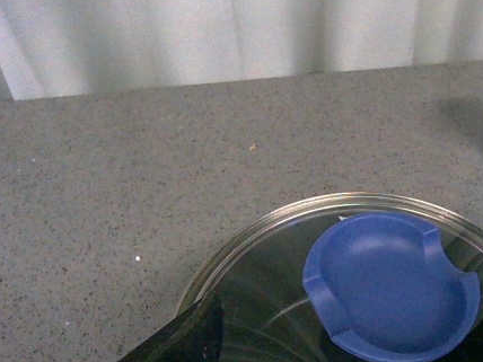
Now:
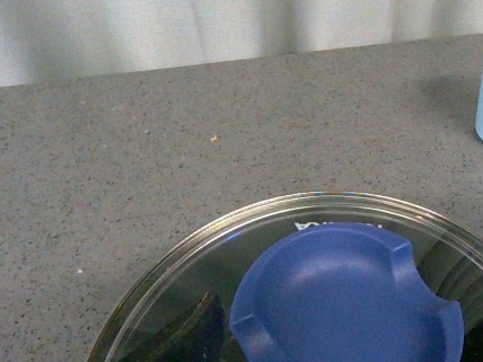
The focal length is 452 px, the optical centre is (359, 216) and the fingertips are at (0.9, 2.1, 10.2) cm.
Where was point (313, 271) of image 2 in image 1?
[362, 247]
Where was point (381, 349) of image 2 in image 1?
[415, 306]
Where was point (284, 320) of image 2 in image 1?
[341, 281]
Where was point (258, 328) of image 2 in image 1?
[323, 286]
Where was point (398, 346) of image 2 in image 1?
[428, 306]
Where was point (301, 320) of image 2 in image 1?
[354, 282]
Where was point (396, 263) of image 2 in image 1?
[427, 244]
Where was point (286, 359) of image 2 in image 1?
[343, 307]
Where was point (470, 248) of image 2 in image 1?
out of view
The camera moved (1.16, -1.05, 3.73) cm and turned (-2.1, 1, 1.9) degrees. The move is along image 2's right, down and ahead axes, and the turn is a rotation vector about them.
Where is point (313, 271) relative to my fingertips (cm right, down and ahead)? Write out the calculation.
Same point in image 1: (362, 247)
Lens distortion: small
Without the rotation = (362, 247) rotated by (2.1, -1, -1.9) degrees = (355, 230)
Parallax in x = 355 − 313 = 42 px
Pixels from centre = 355 − 359 = -4 px
Depth = (focal length × move right − pixels from centre × move ahead) ÷ parallax = (452 × 1.16 − (-4) × 3.73) ÷ 42 = (524.32 − (-14.92)) ÷ 42 = 539.24 ÷ 42 = 12.8 cm
Right of the camera = (x − centre x) × depth ÷ focal length = (313 − 359) × 12.8 ÷ 452 = -1.3 cm
Down from the camera = (y − centre y) × depth ÷ focal length = (271 − 216) × 12.8 ÷ 452 = 1.6 cm
Offset = (right, down, depth) − fingertips = (-1.3, 1.6, 12.8) − (0.9, 2.1, 10.2) = (-2.2, -0.5, 2.6) cm
Between the fingers? no
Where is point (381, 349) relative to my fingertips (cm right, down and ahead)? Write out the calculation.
Same point in image 1: (415, 306)
Lens distortion: small
Without the rotation = (415, 306) rotated by (2.1, -1, -1.9) degrees = (409, 287)
Parallax in y = 287 − 349 = -62 px
Pixels from centre = 287 − 216 = 71 px
Depth = (focal length × move down − pixels from centre × move ahead) ÷ parallax = (452 × (-1.05) − 71 × 3.73) ÷ (-62) = (-474.6 − 264.83) ÷ (-62) = -739.43 ÷ (-62) = 11.9 cm
Right of the camera = (x − centre x) × depth ÷ focal length = (381 − 359) × 11.9 ÷ 452 = 0.6 cm
Down from the camera = (y − centre y) × depth ÷ focal length = (349 − 216) × 11.9 ÷ 452 = 3.5 cm
Offset = (right, down, depth) − fingertips = (0.6, 3.5, 11.9) − (0.9, 2.1, 10.2) = (-0.3, 1.4, 1.7) cm
Between the fingers? no
